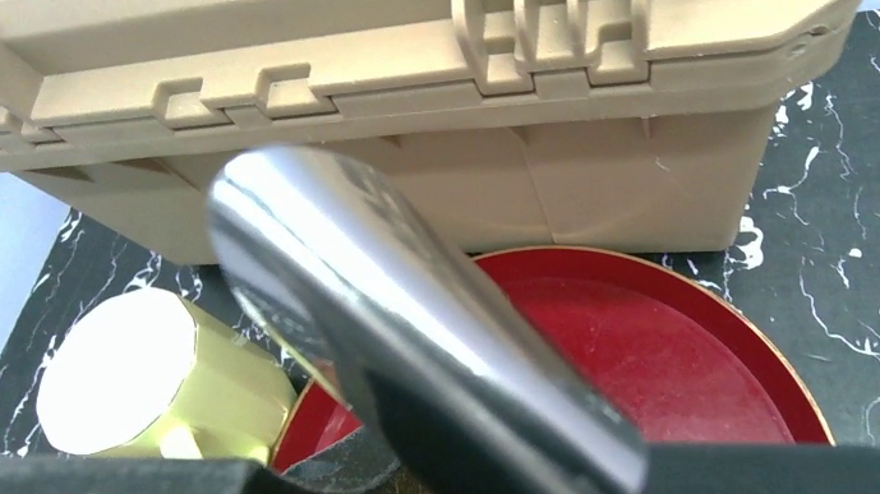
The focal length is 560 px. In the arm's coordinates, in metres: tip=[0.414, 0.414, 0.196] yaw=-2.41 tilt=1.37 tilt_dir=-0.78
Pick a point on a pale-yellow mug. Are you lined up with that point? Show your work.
Pale-yellow mug: pixel (161, 387)
Where the gripper would land if lowered straight down: (588, 480)
Error right in the image ≈ -0.172 m
Error up in the image ≈ 0.030 m
Image right, in the arm's axes = (cos(yaw), sin(yaw)) = (cos(-2.41), sin(-2.41)) = (-0.744, -0.668)
Image up, in the arm's axes = (-sin(yaw), cos(yaw)) = (0.668, -0.744)
Move = error right × image right + error up × image up = -0.172 × (-0.744, -0.668) + 0.030 × (0.668, -0.744) = (0.148, 0.093) m
Target = tip + move = (0.414, 0.414) + (0.148, 0.093) = (0.562, 0.507) m
Length of the move = √(0.148² + 0.093²) = 0.175 m
Lined up (within 0.02 m)? 0.175 ≥ 0.02, so no
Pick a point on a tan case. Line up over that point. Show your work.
Tan case: pixel (560, 111)
Where the gripper would land if lowered straight down: (588, 480)
Error right in the image ≈ 0.022 m (as if seen from straight overhead; perspective puts the point's pixel left of the landing spot)
Error up in the image ≈ 0.100 m
Image right, in the arm's axes = (cos(yaw), sin(yaw)) = (cos(-2.41), sin(-2.41)) = (-0.744, -0.668)
Image up, in the arm's axes = (-sin(yaw), cos(yaw)) = (0.668, -0.744)
Move = error right × image right + error up × image up = 0.022 × (-0.744, -0.668) + 0.100 × (0.668, -0.744) = (0.050, -0.089) m
Target = tip + move = (0.414, 0.414) + (0.050, -0.089) = (0.464, 0.325) m
Length of the move = √(0.050² + (-0.089)²) = 0.102 m
Lined up before the move (within 0.02 m)? 0.102 ≥ 0.02, so no
